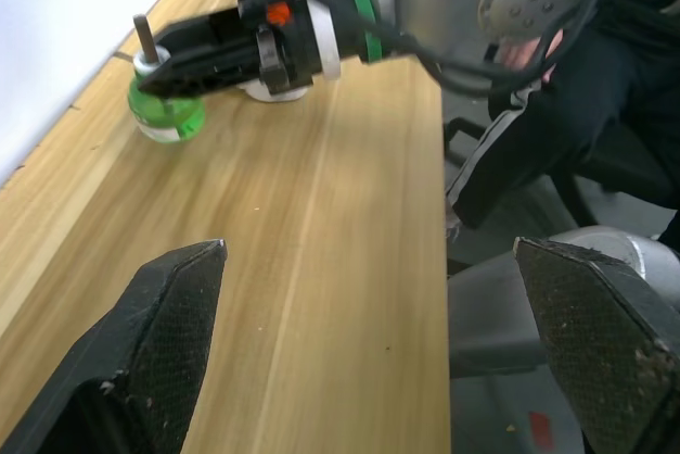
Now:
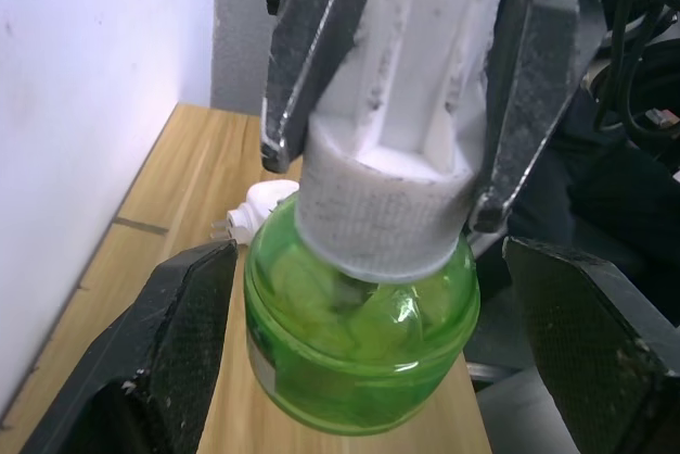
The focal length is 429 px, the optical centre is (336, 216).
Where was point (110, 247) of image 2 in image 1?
[105, 75]
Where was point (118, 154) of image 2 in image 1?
out of view
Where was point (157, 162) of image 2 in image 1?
[166, 6]
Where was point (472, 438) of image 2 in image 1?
[429, 282]
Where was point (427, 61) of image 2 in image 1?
out of view
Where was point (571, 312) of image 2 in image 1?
on the gripper
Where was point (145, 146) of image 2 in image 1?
out of view
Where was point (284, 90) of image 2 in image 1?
moved
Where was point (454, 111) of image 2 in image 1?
out of view
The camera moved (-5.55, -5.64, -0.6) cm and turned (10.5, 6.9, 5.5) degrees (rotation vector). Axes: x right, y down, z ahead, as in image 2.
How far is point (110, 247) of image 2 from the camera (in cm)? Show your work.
In image 1: (105, 75)
Lens distortion: small
Without the rotation = (105, 75) rotated by (-10.5, -6.9, -5.5) degrees = (35, 176)
Shift in x = 35 - 110 = -75 px
Pixels from centre = 35 - 336 = -301 px
Depth = (focal length · move right - pixels from centre · move ahead) / shift = (429 · (-5.55) - (-301) · (-0.6)) / (-75) = (-2380.95 - 180.6) / (-75) = -2561.55 / (-75) = 34.2 cm
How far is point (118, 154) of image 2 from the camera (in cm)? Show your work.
In image 1: out of view, so can't triangulate
Estimated depth ≈ 37.8 cm
